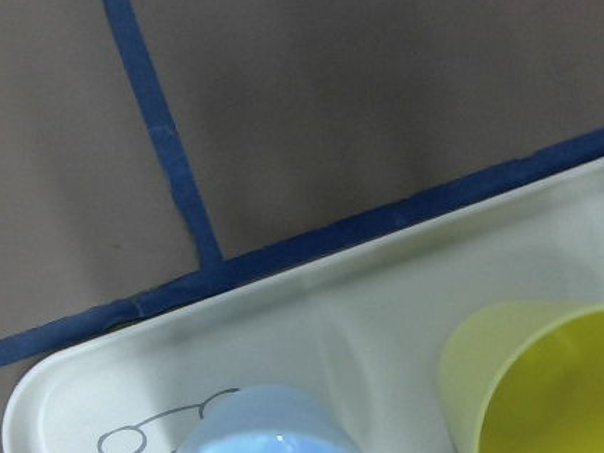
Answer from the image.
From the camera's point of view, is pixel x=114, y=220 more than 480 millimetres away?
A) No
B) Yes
A
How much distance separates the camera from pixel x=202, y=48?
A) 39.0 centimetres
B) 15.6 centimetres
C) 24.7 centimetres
C
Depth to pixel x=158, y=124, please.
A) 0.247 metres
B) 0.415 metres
A
